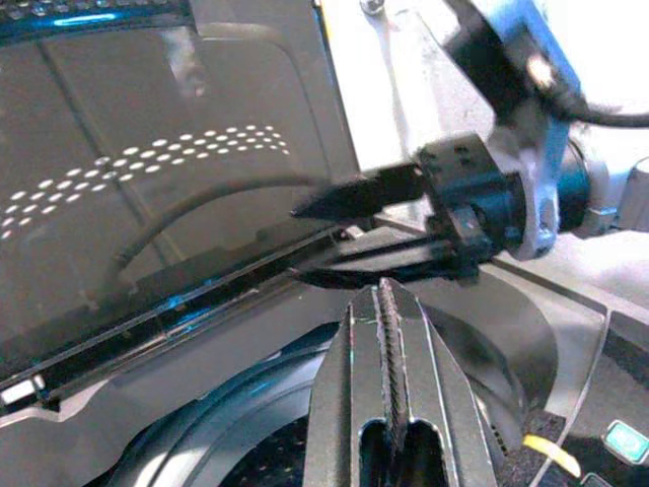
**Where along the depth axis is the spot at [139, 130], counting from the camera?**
about 35.7 centimetres

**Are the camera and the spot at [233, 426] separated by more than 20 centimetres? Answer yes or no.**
yes

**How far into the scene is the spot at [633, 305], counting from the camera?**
about 25.0 centimetres

